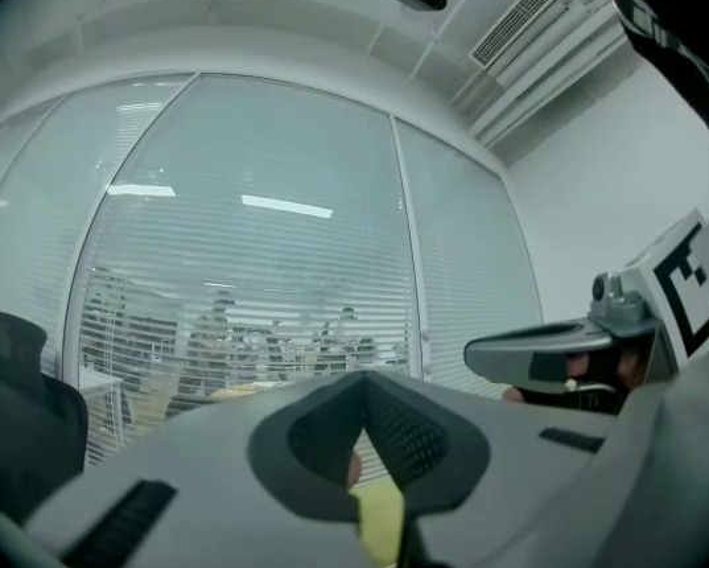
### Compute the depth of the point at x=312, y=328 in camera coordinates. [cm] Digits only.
50.5

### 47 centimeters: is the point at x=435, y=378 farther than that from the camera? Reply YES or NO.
YES

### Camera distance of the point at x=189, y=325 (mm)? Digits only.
400

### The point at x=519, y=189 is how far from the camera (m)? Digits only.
1.277

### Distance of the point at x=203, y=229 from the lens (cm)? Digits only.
45.8

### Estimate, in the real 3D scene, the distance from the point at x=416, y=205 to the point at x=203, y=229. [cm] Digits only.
74.6

